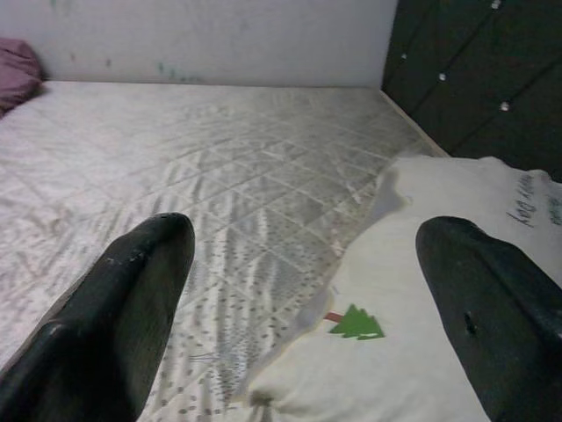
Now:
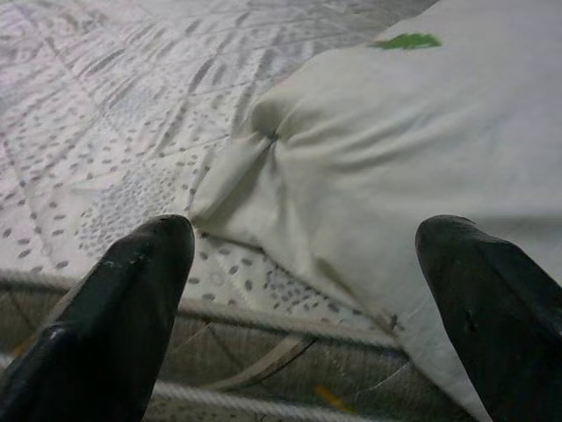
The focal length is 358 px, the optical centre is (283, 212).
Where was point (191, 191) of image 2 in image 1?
out of view
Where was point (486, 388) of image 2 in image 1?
on the gripper
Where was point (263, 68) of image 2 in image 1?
[230, 255]
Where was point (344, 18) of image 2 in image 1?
[285, 168]
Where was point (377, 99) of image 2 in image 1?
[351, 398]
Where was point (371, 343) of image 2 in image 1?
out of view
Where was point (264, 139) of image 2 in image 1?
[264, 409]
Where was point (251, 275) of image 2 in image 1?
out of view
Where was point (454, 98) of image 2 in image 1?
[406, 399]
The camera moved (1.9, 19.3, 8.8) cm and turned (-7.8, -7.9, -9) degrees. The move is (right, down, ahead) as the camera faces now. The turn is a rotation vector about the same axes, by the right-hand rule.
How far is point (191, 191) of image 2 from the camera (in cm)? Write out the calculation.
Match in image 1: out of view, so can't triangulate
Depth by eye ≈ 32.4 cm
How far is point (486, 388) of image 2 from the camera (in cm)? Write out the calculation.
Match in image 1: it moves with the camera, so can't triangulate
Depth by eye ≈ 7.2 cm
